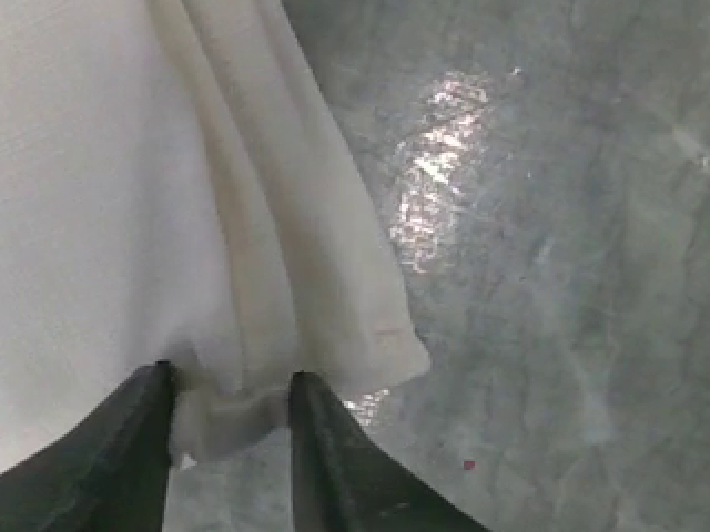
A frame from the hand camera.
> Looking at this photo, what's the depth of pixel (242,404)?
15.2 centimetres or so.
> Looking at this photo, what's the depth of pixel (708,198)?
15.3 centimetres or so.
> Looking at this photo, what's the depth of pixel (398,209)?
14.7 centimetres or so.
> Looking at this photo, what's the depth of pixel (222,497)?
16.4 centimetres or so.
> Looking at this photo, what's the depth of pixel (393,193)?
14.6 centimetres or so.
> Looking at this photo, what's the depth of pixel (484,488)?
16.9 centimetres or so.
